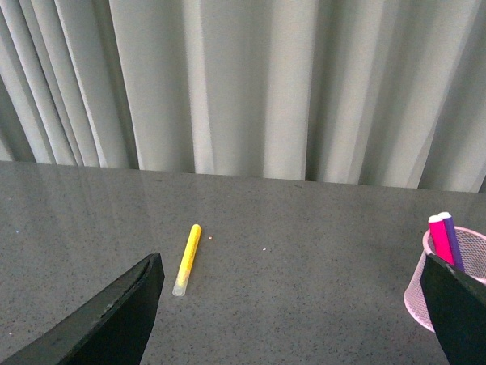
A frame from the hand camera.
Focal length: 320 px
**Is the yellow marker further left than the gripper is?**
yes

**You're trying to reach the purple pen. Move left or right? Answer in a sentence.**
The side of the gripper that the purple pen is on is the right.

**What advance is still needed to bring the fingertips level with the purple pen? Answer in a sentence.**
Along the gripper's pointing direction, the purple pen lies ahead of the fingertips by 20 centimeters.

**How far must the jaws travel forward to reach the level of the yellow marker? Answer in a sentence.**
Only counting the approach direction, the yellow marker is forward of the fingertip plane by 27 centimeters.

